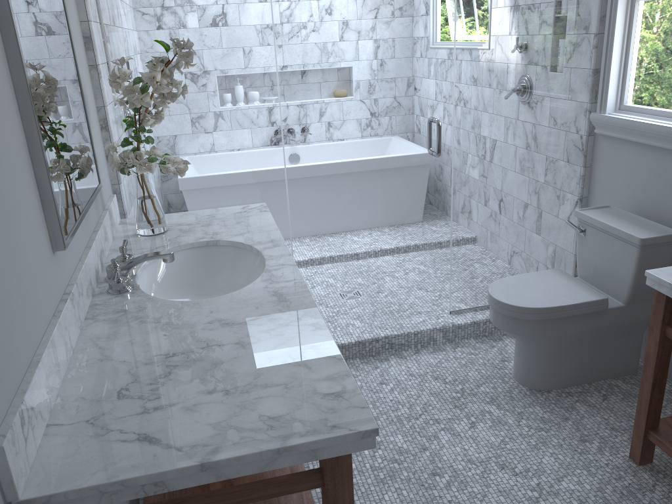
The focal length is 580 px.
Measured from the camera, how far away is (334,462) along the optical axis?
3.94ft

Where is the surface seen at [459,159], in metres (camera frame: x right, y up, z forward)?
(1.28, 0.96, 6.04)

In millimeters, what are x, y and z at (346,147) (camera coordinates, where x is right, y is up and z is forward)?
(113, 1152, 6448)

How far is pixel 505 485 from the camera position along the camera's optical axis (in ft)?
6.91

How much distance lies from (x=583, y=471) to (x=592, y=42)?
197 centimetres

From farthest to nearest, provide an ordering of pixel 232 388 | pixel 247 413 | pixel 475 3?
1. pixel 475 3
2. pixel 232 388
3. pixel 247 413

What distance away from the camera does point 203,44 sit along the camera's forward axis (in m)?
6.51

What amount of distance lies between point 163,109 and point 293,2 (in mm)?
5002

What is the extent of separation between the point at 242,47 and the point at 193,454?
20.0 feet

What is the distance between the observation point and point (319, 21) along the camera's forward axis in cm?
659

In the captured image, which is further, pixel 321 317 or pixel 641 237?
pixel 641 237

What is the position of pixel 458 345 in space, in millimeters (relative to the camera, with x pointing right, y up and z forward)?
(641, -490, 3049)

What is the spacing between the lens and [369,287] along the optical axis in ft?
16.5

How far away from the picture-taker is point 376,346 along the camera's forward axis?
2.97m

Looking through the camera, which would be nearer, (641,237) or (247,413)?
(247,413)

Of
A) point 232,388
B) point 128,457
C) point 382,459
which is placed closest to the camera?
point 128,457

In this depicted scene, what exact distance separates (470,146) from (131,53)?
3.57m

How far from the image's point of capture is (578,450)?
88.9 inches

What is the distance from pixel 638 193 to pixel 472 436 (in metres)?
1.38

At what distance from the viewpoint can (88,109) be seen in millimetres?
2171

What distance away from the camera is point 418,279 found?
5188 millimetres

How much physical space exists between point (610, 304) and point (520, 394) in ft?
1.83

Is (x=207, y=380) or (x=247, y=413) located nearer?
(x=247, y=413)
